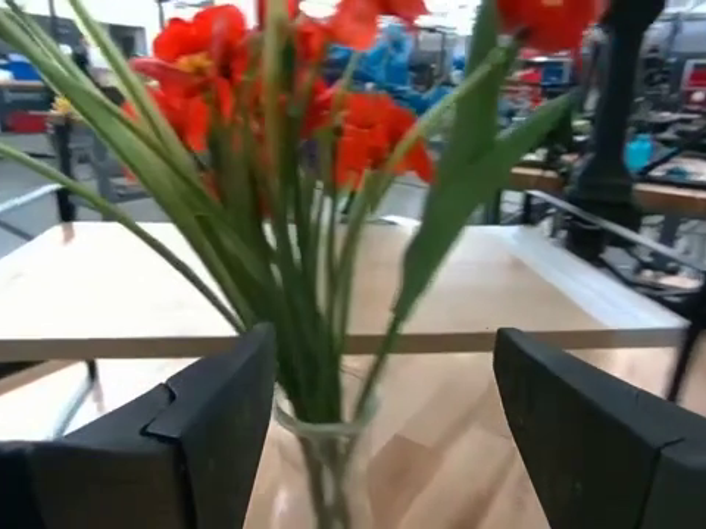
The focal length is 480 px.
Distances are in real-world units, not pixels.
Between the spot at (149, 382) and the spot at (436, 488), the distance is 0.272 meters.
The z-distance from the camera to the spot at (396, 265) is 0.337 meters.
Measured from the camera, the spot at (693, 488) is 0.054 meters away.
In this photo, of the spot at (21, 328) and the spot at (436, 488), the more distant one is the spot at (436, 488).
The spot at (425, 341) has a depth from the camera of 0.244 meters.
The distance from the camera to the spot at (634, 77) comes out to 0.590 meters.
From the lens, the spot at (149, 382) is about 0.438 meters away.
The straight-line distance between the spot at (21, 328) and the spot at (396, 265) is 0.222 meters.
